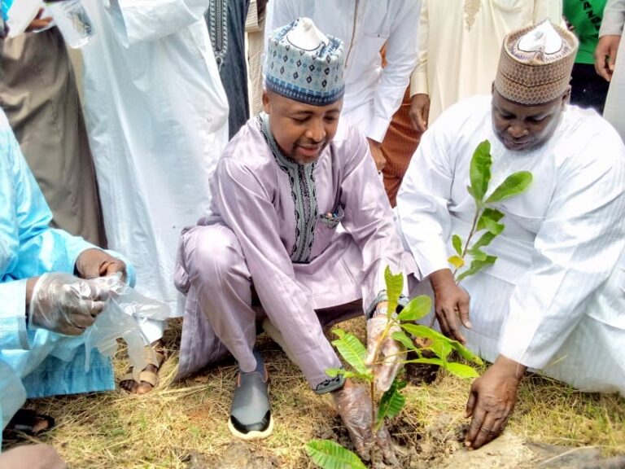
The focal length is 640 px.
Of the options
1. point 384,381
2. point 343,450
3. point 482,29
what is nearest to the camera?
point 343,450

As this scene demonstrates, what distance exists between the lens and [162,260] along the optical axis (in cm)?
257

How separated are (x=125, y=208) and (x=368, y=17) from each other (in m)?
1.34

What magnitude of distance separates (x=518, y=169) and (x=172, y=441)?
1509mm

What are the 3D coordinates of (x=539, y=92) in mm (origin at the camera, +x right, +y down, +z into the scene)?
(740, -462, 2074)

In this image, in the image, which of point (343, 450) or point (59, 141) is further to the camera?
point (59, 141)

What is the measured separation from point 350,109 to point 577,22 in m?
1.17

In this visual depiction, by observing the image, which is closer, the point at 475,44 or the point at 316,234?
the point at 316,234

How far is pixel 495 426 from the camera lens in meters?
1.96

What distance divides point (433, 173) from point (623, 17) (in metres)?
1.20

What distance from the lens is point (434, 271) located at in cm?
233

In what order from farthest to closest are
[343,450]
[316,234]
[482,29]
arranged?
[482,29], [316,234], [343,450]

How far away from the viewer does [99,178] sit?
2518mm

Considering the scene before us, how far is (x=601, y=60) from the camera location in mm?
2828

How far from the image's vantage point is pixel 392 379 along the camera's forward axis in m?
1.89

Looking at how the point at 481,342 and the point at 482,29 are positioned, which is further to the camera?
the point at 482,29

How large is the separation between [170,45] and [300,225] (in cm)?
88

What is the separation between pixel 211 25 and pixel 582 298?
185cm

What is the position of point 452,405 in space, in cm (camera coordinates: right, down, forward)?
(48, 58, 218)

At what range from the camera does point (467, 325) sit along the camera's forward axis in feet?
7.18

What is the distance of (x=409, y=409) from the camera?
2.14 m

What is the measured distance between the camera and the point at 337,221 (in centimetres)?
233

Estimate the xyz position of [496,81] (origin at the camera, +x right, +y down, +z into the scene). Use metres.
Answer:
(0.64, -0.53, 2.22)
